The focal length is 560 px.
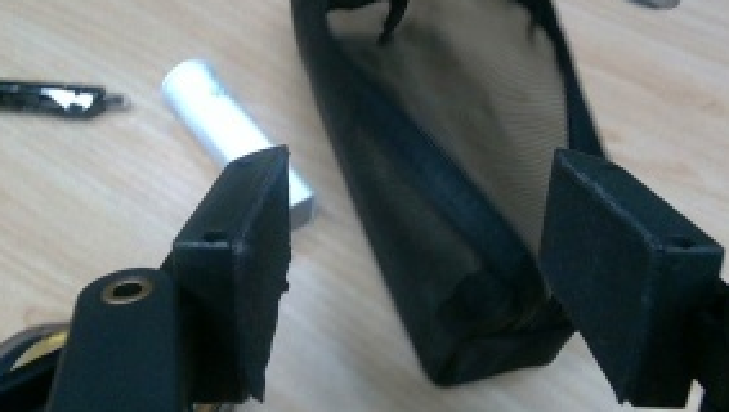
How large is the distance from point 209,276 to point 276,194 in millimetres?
23

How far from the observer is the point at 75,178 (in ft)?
0.754

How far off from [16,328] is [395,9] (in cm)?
22.3

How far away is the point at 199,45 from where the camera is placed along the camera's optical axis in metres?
0.292

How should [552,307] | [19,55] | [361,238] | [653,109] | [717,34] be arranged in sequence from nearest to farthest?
[552,307] → [361,238] → [19,55] → [653,109] → [717,34]

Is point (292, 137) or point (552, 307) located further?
point (292, 137)

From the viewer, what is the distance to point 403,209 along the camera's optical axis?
166 millimetres

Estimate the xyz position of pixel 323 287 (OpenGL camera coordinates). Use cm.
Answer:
(-1.5, -3.0, -21.2)

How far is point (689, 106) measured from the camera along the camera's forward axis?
0.993ft

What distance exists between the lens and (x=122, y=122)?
0.252m

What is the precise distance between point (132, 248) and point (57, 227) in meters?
0.031

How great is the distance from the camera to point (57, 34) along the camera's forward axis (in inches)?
11.21

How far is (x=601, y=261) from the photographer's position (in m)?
0.083

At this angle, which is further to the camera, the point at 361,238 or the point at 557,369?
the point at 361,238

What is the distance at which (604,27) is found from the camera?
345mm

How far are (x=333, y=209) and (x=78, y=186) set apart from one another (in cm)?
10.5

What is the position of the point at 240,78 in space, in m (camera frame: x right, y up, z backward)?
(-0.062, 0.064, -0.278)

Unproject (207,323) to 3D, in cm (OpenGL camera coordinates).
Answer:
(-2.0, -1.5, -7.4)

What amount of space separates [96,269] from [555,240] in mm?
171

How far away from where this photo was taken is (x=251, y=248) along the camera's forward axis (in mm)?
76

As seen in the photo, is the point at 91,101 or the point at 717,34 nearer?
the point at 91,101

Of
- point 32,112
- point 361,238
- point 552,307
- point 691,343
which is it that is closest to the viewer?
point 691,343

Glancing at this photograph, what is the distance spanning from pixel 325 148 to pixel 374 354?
99 mm
